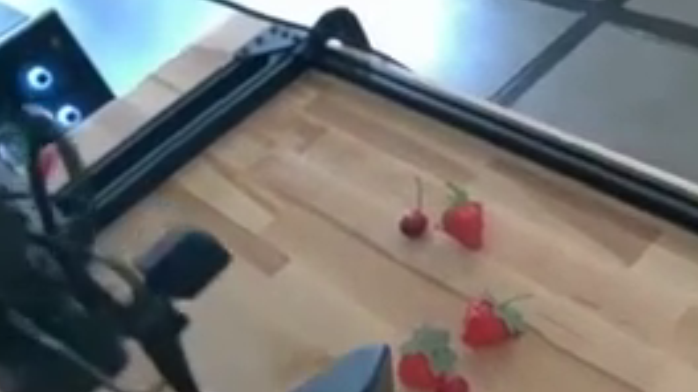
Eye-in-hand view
pixel 265,345 distance from lens = 67.4 cm
sensor-to-pixel 228,80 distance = 94.2 cm
pixel 384,213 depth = 73.0 cm
